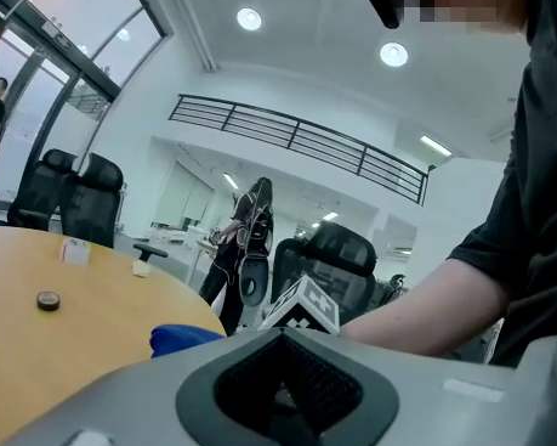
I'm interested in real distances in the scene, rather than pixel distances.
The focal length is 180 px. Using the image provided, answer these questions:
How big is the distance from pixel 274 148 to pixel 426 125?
12.656 ft

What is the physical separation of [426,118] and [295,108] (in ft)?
10.486

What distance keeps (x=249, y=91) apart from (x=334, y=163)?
2.581 meters

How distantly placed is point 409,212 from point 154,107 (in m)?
5.846

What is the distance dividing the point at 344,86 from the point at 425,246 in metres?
3.794

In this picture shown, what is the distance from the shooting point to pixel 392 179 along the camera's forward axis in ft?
11.497

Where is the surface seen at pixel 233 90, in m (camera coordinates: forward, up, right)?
(3.795, 3.137, -1.045)

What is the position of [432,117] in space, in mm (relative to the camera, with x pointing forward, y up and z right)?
(3340, 2644, 3686)

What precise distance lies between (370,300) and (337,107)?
4.330m

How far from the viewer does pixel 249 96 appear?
376.1 cm

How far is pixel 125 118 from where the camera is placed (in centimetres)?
271.8

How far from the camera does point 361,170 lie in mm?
3516

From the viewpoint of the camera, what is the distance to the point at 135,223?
3885 mm

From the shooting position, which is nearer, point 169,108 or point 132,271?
point 132,271

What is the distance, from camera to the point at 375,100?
3.589 meters

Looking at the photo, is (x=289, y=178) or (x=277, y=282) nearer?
(x=277, y=282)

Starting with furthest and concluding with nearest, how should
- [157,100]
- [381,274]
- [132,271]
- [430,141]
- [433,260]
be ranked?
[381,274]
[430,141]
[157,100]
[433,260]
[132,271]

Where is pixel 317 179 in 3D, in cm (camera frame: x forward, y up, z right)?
(340.4, 83.6, 73.2)

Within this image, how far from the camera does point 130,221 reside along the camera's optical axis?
372.2 centimetres

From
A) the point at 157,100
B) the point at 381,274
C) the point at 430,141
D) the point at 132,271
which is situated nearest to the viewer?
the point at 132,271

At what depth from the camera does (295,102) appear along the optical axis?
3.739 m

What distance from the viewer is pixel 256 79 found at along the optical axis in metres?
3.854

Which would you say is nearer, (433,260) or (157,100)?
(433,260)
